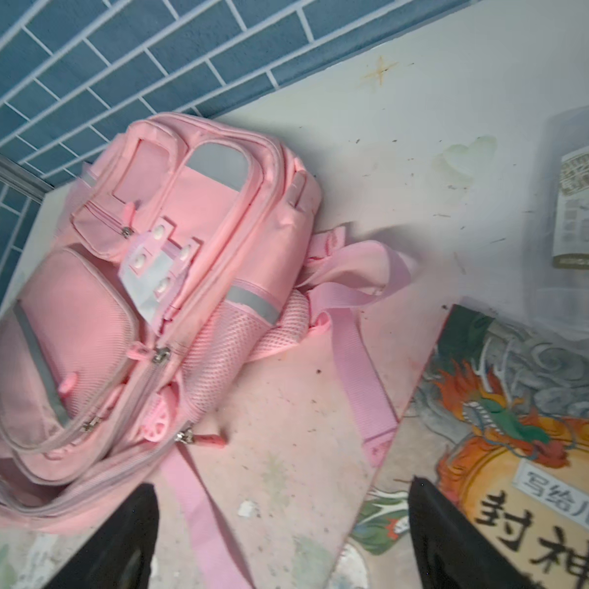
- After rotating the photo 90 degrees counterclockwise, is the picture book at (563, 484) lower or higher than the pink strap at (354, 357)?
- Higher.
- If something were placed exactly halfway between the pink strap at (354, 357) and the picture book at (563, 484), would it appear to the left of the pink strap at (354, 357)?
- No.
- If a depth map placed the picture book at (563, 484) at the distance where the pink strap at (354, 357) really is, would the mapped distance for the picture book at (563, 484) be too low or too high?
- Too high.
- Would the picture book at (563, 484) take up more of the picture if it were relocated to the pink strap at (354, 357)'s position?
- No.
